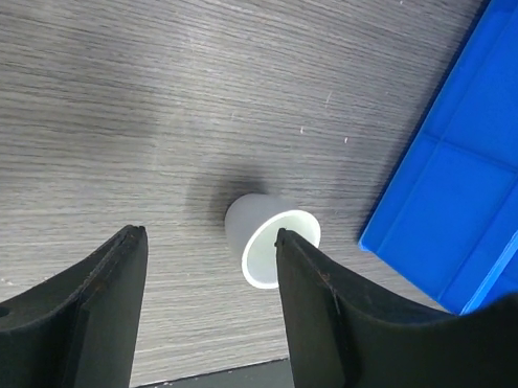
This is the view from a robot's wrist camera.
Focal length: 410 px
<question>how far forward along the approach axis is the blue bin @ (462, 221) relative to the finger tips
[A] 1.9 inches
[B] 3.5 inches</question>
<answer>[A] 1.9 inches</answer>
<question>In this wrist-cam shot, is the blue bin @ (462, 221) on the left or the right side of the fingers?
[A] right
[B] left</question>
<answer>[A] right</answer>
